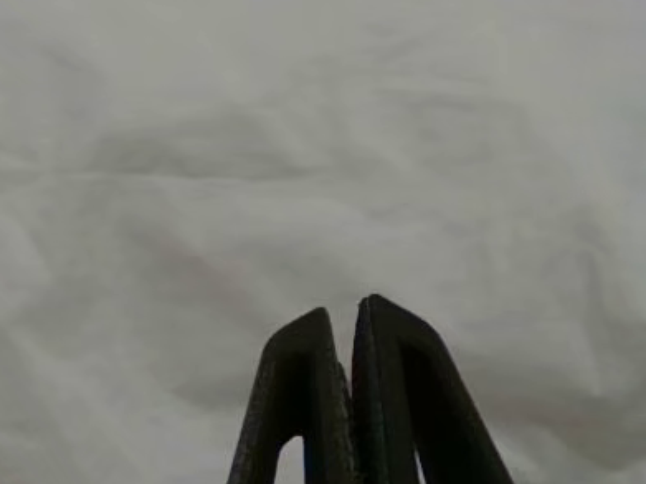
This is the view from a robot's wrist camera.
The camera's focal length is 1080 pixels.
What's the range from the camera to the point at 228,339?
Roughly 41 cm
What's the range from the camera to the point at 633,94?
Roughly 42 cm
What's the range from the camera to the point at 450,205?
Roughly 42 cm
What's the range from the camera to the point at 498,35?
Roughly 44 cm
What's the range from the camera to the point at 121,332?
Roughly 42 cm
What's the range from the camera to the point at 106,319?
Roughly 42 cm
